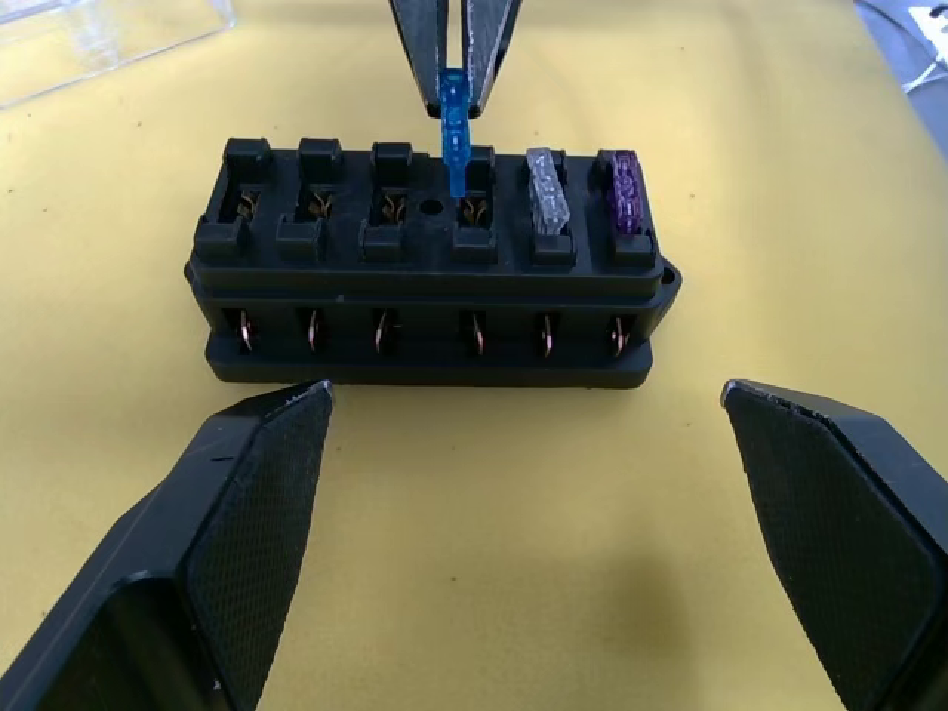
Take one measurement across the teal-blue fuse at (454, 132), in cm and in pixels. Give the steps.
Physical size ≈ 2.3 cm
Edge pixels: (453, 68), (456, 199)
Size in pixels = √((456 - 453)² + (199 - 68)²) = 131 px
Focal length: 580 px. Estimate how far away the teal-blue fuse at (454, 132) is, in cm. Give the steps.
Depth = focal length × physical size / size in pixels = 580 × 2.3 / 131 = 10.2 cm
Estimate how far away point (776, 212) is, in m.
0.155
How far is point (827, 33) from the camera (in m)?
0.207
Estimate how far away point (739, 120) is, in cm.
17.7
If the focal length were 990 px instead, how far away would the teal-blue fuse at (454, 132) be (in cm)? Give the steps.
Depth = focal length × physical size / size in pixels = 990 × 2.3 / 131 = 17.4 cm
